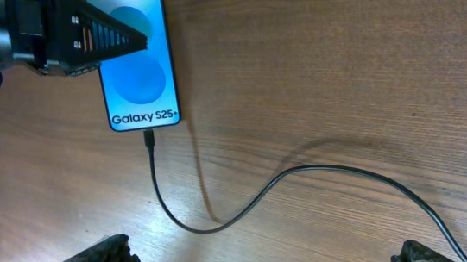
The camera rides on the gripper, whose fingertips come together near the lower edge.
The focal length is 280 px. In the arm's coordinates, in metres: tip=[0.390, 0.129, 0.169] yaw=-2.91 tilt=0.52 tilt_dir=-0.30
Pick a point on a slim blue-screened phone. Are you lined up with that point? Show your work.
Slim blue-screened phone: at (140, 90)
Where the gripper would land: (355, 158)
Gap right in the image ≈ -0.228 m
Gap up in the image ≈ 0.062 m
Image right, in the arm's axes = (cos(yaw), sin(yaw)) = (cos(-2.91), sin(-2.91)) = (-0.973, -0.230)
Image up, in the arm's axes = (-sin(yaw), cos(yaw)) = (0.230, -0.973)
Move = gap right * image right + gap up * image up = -0.228 * (-0.973, -0.230) + 0.062 * (0.230, -0.973) = (0.236, -0.008) m
New position = tip + move = (0.390, 0.129) + (0.236, -0.008) = (0.626, 0.121) m
Length of the move = sqrt(0.236^2 + (-0.008)^2) = 0.236 m
Lined up (within 0.02 m)? 0.236 >= 0.02, so no
